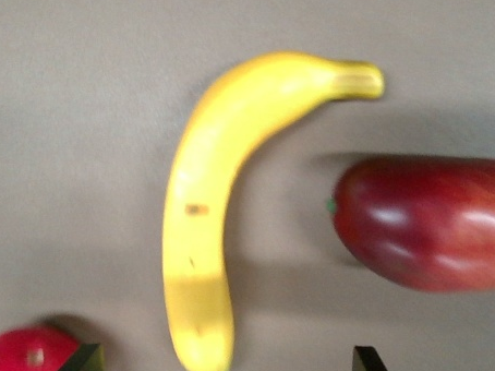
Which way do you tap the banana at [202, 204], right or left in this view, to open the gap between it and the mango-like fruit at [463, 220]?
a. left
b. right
a.
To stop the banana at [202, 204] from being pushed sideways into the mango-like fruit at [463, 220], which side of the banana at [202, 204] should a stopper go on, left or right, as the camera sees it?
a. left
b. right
b.
